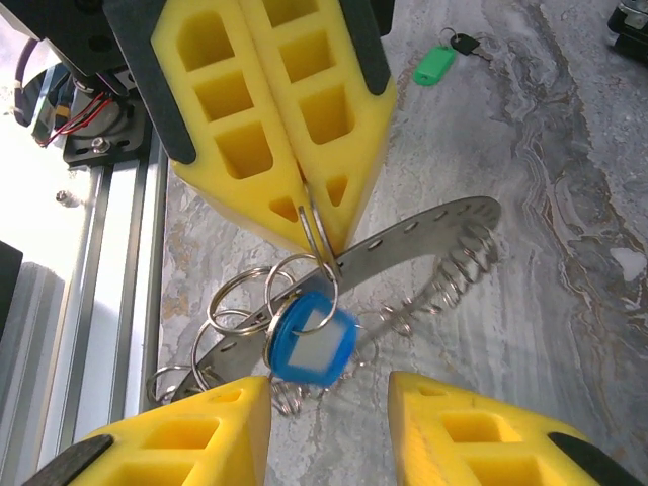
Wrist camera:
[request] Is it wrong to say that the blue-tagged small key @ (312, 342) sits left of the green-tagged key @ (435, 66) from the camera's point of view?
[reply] no
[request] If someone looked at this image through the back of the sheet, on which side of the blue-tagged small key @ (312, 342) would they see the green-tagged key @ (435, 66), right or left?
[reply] left
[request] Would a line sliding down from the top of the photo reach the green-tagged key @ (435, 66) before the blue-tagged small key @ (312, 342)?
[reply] yes
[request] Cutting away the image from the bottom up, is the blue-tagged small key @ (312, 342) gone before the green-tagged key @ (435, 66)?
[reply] yes
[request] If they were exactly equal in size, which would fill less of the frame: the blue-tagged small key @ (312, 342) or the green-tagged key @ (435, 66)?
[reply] the green-tagged key
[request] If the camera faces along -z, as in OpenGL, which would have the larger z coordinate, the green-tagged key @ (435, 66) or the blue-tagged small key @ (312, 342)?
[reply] the blue-tagged small key
